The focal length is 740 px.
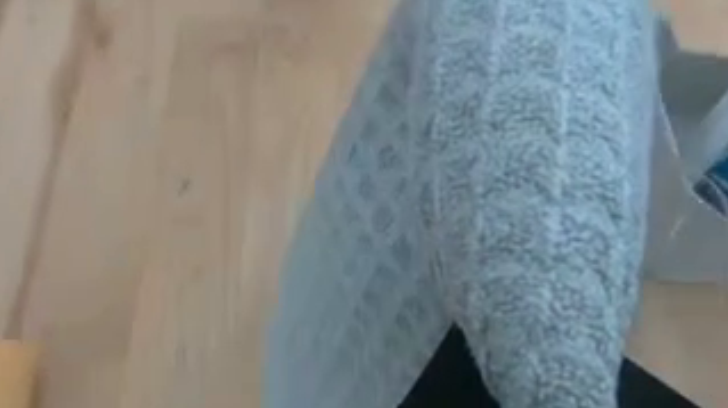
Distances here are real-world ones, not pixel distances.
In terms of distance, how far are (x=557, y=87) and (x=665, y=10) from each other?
52.0 centimetres

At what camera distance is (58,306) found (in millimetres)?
364

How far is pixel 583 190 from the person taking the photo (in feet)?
0.26

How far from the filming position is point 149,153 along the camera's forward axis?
41.6cm

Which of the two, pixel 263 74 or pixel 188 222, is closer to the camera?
pixel 188 222

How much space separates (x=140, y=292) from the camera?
0.37m

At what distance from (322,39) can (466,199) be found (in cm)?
40.9

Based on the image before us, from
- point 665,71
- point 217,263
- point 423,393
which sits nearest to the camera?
point 423,393

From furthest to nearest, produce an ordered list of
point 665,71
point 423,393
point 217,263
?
point 665,71 → point 217,263 → point 423,393

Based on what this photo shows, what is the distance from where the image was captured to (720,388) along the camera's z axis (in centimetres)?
37.3

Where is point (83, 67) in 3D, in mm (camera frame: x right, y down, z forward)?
(-156, -77, 442)

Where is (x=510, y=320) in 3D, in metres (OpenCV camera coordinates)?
(0.015, 0.012, 0.075)

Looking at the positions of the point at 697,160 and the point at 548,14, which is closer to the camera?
the point at 548,14

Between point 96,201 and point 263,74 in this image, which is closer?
point 96,201

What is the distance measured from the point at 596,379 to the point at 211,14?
44.3cm

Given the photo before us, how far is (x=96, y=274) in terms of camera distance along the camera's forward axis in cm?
37.4

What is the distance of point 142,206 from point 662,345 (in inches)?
11.25

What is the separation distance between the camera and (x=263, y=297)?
1.234 feet

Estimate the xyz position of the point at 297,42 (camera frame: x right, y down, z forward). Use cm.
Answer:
(-3.9, -10.1, 47.4)

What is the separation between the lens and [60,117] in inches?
16.62

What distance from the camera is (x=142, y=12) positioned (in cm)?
47.1

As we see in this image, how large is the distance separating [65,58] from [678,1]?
429 millimetres

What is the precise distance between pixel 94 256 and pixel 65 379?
0.206ft
